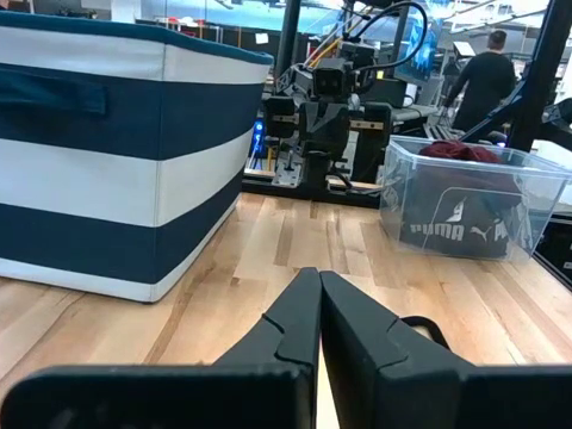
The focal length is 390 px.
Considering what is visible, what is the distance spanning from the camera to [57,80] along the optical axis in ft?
1.122

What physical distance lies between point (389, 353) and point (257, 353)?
0.021m

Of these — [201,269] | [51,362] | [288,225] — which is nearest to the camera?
[51,362]

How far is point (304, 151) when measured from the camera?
2.546ft

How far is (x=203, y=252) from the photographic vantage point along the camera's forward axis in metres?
0.588

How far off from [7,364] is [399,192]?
0.592 m

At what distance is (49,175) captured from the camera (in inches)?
15.30

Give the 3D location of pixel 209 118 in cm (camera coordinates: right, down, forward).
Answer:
(-8.5, -10.5, 42.4)

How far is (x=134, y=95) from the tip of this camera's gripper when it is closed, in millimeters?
300

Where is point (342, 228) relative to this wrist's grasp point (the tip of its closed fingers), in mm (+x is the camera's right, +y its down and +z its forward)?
(98, 6, 630)

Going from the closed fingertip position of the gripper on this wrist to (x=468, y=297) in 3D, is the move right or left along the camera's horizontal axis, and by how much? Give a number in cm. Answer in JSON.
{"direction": "right", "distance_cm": 25.3}

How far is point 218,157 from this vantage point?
0.494 metres

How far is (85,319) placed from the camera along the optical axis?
1.357 ft

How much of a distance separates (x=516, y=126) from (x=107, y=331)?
2.796ft

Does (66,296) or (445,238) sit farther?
(445,238)

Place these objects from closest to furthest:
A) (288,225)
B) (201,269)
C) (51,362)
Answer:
1. (51,362)
2. (201,269)
3. (288,225)

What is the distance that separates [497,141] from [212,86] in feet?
2.518

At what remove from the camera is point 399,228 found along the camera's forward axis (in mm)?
679

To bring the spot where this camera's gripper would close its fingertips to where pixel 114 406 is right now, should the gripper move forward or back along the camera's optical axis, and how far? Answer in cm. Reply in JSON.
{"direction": "back", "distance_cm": 7.4}

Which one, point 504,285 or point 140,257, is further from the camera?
point 504,285

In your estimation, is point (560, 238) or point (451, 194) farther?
point (560, 238)

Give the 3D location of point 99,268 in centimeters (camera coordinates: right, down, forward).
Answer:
(-21.3, 6.2, 43.8)

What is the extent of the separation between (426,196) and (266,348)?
628 mm

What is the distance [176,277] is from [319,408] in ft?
0.786

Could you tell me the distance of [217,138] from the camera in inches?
18.42

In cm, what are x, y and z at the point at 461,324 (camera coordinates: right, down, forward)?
(22.0, 13.8, 48.1)

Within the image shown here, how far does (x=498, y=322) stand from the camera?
0.494 metres
